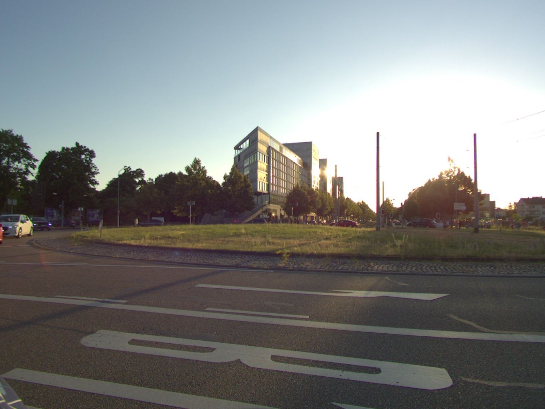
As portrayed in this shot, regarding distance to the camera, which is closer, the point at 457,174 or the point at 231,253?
the point at 231,253

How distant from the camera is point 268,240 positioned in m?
15.4

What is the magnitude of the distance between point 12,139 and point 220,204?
46415 millimetres

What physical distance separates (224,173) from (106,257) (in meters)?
61.9

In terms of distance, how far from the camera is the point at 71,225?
53.5 metres

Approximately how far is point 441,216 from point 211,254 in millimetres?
75671

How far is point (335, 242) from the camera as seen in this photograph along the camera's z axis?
48.2ft

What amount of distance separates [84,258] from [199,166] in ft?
191

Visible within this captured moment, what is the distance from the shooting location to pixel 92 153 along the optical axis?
65.9m

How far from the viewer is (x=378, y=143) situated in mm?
30289

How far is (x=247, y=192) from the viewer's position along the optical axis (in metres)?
70.1

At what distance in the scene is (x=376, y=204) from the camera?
2998cm

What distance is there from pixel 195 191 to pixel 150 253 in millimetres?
57366

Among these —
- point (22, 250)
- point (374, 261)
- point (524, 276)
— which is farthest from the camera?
point (22, 250)

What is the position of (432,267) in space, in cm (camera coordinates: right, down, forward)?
(404, 156, 885)

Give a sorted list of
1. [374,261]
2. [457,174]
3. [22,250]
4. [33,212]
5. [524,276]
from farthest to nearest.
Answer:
[457,174] > [33,212] > [22,250] > [374,261] > [524,276]

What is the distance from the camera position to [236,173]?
71.5 metres

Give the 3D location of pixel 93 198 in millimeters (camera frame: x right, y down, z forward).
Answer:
(-38868, -1330, 71894)

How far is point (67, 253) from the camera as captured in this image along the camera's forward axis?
1214 cm

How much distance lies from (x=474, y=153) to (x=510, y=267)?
83.7 ft

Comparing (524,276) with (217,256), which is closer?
(524,276)

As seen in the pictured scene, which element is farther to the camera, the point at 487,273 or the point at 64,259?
the point at 64,259

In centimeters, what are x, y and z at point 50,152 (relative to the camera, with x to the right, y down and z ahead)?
(-4469, -1014, 6629)
